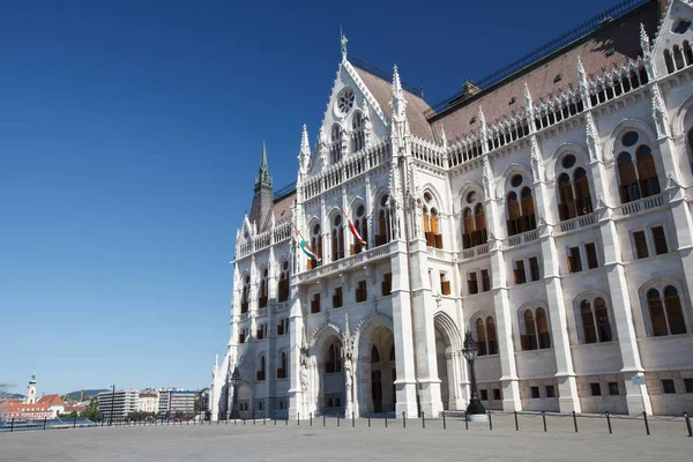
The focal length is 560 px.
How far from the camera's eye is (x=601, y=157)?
34688 mm

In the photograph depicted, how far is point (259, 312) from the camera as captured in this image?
60656 mm

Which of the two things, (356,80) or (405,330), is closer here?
(405,330)

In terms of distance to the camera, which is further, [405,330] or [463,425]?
[405,330]

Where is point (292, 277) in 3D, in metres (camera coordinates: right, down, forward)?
(-4.79, 4.17, 49.69)

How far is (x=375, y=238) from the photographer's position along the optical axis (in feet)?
143

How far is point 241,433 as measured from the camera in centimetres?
2914

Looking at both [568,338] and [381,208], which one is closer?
[568,338]

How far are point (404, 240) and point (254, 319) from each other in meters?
26.3

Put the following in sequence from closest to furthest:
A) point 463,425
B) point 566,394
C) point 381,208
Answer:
point 463,425
point 566,394
point 381,208

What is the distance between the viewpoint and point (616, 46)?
3728 cm

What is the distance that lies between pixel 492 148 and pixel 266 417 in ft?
108

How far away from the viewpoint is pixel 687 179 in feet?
102

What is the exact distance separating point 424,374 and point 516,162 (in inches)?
640

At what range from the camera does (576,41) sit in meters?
41.2

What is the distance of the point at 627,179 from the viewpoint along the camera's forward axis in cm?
3372

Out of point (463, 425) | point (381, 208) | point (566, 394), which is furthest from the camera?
point (381, 208)

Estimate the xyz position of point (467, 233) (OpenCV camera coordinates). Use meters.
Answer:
(9.18, 0.22, 42.38)

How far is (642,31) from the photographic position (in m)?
33.3

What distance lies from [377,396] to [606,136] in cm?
2508

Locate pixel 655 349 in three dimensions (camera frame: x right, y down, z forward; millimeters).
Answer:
(16917, 6482, 30516)

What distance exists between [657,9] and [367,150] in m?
22.1

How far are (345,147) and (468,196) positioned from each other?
1185 cm
